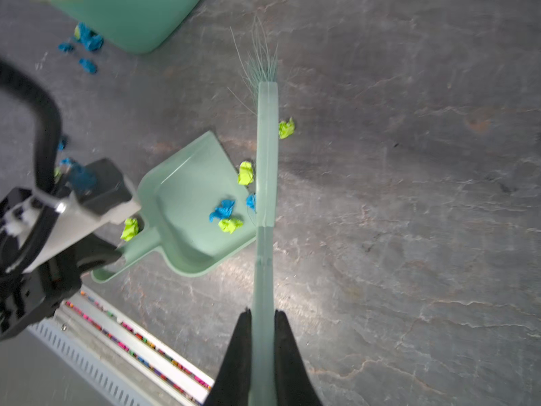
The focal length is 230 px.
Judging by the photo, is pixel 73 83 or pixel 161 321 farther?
pixel 73 83

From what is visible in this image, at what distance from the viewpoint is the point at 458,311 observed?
253 mm

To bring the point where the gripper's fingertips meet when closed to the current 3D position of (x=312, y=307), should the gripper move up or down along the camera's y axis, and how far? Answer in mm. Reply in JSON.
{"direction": "down", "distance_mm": 71}

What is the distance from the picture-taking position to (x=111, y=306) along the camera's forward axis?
1.170 ft

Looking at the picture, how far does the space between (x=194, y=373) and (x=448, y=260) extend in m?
0.352

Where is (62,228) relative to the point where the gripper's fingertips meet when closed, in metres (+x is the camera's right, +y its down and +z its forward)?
(-0.150, -0.030, 0.067)

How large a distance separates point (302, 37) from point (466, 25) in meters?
0.169

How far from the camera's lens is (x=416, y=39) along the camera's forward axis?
25.0 cm

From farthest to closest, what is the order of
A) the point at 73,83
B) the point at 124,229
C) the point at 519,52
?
the point at 73,83
the point at 124,229
the point at 519,52

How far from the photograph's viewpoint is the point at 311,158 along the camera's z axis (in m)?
0.278

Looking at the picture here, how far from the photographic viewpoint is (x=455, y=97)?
0.245m

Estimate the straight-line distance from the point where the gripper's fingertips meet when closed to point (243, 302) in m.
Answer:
0.224

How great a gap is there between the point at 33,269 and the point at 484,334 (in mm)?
418

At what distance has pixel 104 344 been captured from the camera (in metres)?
0.360

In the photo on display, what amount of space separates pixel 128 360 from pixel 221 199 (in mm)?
287

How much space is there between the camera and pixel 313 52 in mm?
273

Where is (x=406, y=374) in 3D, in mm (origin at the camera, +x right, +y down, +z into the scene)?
(150, 178, 266)

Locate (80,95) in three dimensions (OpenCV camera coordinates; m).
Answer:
(-0.313, -0.166, 0.354)

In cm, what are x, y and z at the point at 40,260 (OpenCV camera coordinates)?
(-17.5, 4.1, 16.7)

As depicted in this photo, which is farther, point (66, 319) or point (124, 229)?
point (66, 319)

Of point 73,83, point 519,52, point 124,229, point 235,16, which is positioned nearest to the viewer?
point 519,52

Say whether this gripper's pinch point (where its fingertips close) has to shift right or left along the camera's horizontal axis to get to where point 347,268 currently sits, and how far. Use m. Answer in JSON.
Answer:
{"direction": "right", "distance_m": 0.095}

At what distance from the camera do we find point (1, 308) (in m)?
0.174

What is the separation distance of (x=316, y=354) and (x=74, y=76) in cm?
53.6

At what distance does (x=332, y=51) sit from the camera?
26.8 cm

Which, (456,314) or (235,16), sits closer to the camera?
(456,314)

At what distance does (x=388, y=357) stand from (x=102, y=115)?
1.648ft
